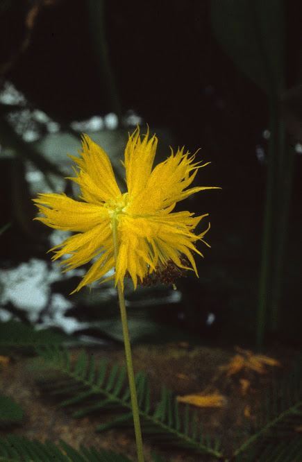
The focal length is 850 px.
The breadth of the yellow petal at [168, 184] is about 1 centimetre.
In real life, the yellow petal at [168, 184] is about 2 centimetres long.
